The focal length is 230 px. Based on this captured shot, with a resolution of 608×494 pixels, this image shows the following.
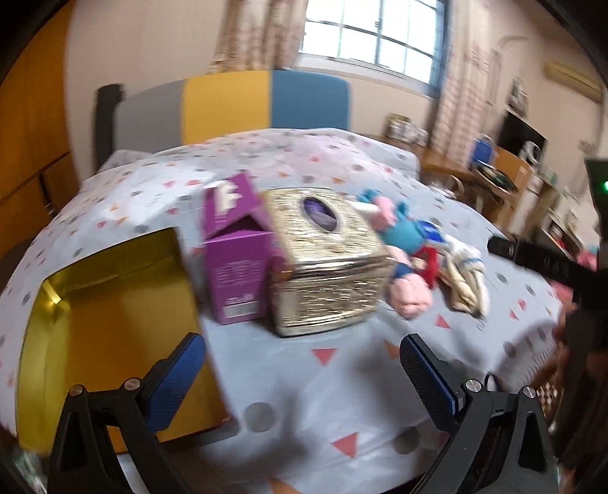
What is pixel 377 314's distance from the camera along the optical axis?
0.298 m

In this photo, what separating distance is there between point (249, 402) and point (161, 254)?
0.256 meters

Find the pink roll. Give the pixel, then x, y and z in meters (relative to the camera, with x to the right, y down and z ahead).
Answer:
[410,292], at (0.143, 0.035, 0.280)

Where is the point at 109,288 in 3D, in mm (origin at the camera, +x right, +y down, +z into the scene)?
(-307, 37, 279)

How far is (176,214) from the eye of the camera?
0.441m

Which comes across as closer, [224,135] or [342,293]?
[342,293]

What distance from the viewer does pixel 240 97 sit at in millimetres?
793

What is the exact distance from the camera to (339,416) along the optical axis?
0.196 m

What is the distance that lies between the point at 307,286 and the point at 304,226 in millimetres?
71

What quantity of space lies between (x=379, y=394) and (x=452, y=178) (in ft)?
3.932

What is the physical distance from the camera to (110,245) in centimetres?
34.5

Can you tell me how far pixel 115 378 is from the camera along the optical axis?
0.183m

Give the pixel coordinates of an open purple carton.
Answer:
(240,262)

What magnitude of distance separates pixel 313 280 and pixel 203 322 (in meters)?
0.153

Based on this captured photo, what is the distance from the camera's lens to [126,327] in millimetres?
238

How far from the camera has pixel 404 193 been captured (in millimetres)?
623

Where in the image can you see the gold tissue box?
[326, 266]

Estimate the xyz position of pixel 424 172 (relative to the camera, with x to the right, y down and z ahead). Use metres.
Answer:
(0.637, -0.481, 1.021)

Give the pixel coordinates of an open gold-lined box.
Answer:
(110, 323)

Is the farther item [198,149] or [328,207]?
[198,149]

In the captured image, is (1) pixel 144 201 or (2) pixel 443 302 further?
(1) pixel 144 201
